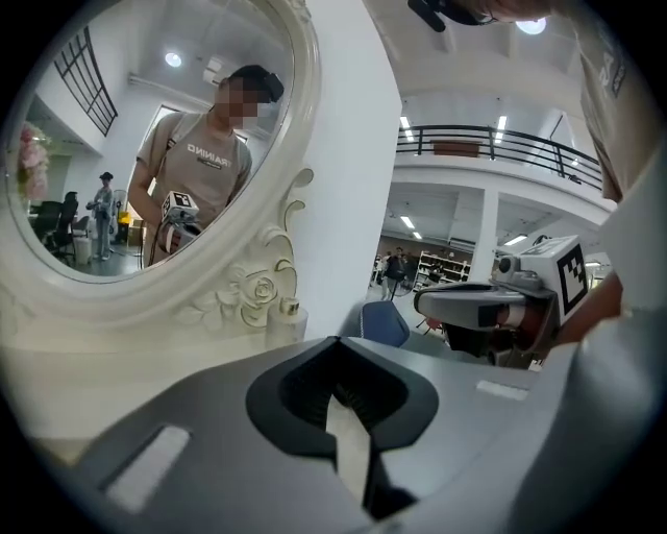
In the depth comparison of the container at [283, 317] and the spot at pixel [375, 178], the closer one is the container at [283, 317].
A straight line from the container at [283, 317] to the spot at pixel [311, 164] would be 31.5 cm long.
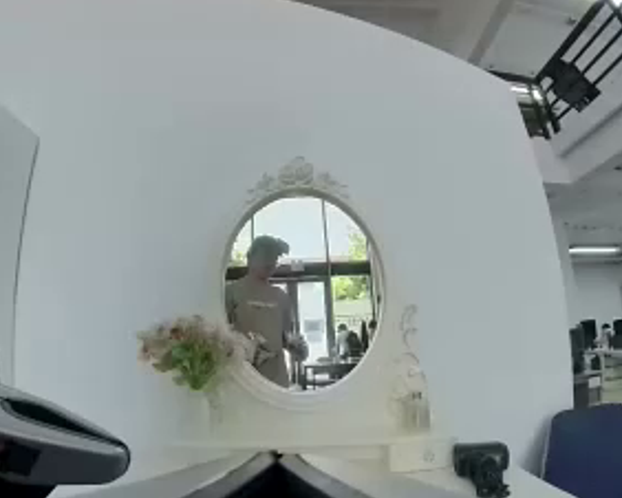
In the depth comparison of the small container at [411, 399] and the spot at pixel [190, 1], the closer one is the small container at [411, 399].
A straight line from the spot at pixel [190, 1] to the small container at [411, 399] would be 172.2 cm long.
